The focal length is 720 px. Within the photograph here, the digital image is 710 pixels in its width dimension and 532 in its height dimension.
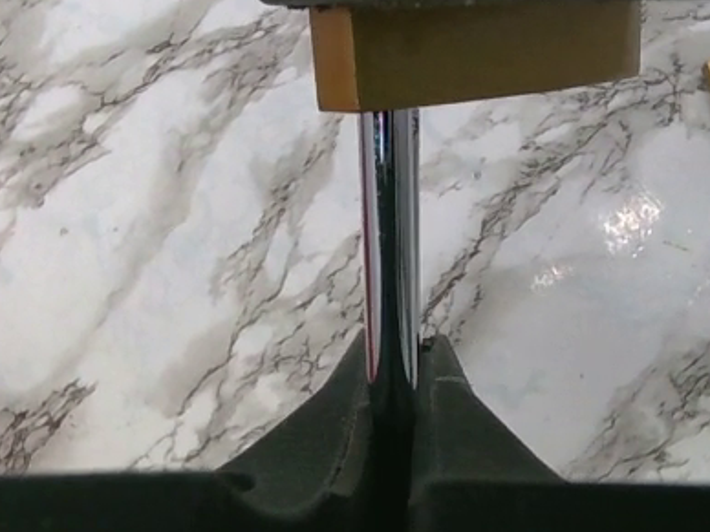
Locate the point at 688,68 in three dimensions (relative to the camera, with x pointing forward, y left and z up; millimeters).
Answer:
(333, -163, 97)

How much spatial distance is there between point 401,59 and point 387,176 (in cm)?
1.8

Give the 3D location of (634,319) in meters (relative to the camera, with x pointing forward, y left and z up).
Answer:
(0.318, -0.128, -0.025)

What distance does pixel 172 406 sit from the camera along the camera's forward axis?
1.168 ft

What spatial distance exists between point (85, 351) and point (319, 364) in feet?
0.389

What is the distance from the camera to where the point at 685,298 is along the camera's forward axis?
1.033ft

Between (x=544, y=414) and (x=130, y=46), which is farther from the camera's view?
(x=130, y=46)

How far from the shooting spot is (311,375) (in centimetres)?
34.5

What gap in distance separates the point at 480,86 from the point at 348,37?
1.7cm

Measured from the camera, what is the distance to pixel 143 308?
1.207 feet

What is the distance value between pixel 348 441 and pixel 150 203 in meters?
0.310

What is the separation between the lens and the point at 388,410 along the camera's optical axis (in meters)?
0.102

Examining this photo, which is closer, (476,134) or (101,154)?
(476,134)

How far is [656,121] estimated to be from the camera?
0.332 metres

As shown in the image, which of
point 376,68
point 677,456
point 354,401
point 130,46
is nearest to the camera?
point 376,68

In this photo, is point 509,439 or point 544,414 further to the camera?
point 544,414

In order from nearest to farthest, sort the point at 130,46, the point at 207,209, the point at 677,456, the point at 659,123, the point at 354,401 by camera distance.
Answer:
1. the point at 354,401
2. the point at 677,456
3. the point at 659,123
4. the point at 207,209
5. the point at 130,46

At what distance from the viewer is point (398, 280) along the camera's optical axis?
0.332ft

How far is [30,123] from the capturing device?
0.401m

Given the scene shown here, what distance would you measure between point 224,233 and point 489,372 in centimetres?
14.8

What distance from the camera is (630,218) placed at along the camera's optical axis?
0.326m

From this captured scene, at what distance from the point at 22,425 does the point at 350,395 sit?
1.028 feet

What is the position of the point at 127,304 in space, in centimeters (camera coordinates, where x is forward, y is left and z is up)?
(37.0, 11.2, -1.9)
